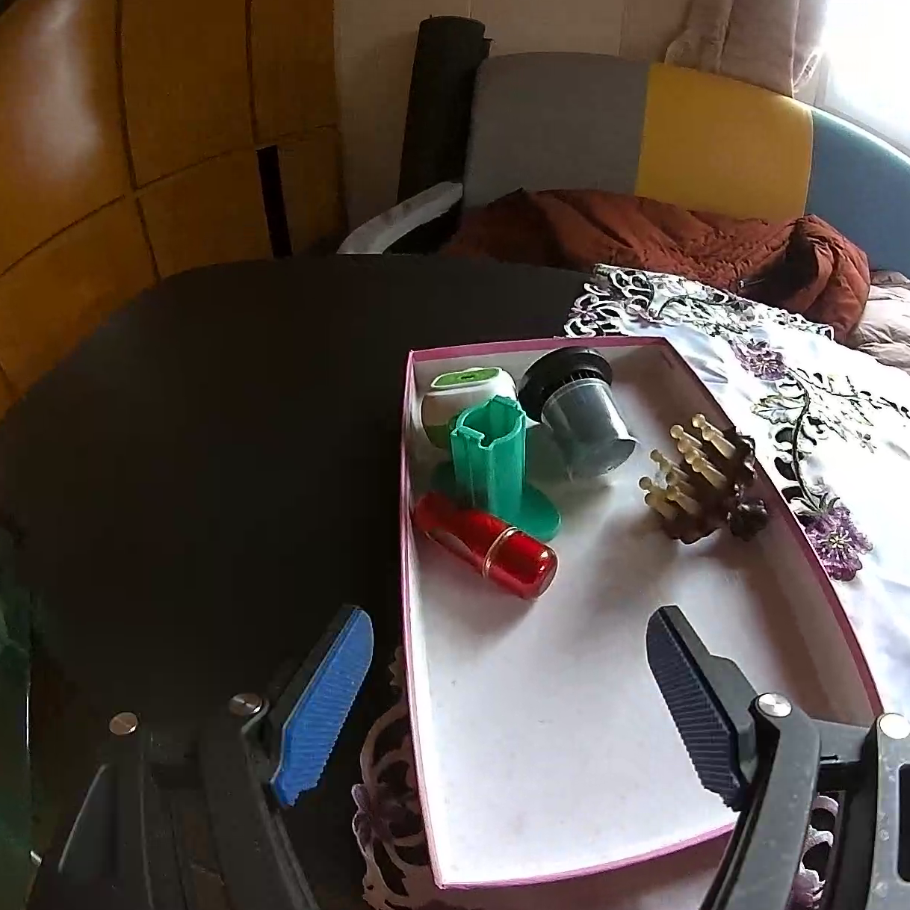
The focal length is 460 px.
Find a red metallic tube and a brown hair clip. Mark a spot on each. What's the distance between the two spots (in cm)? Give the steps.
Red metallic tube: at (486, 544), depth ≈ 20.1 cm
Brown hair clip: at (706, 484), depth ≈ 20.0 cm
Offset across the image ≈ 10.5 cm
Depth offset = 20.1 - 20.0 = 0.1 cm
Distance = sqrt(offset across the image^2 + depth offset^2) = sqrt(10.5^2 + 0.1^2) = 10.5 cm
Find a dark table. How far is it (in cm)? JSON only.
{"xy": [183, 413], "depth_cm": 30.3}
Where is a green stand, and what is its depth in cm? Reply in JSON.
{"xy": [493, 465], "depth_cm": 20.5}
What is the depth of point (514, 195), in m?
0.78
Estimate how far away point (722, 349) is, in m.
0.38
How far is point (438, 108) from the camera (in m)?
0.82
